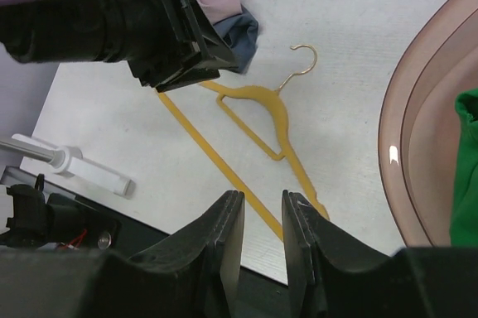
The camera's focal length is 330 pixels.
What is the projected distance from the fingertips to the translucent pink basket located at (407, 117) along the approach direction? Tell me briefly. 13.6cm forward.
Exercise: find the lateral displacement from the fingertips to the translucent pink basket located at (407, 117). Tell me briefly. It's 13.7cm right.
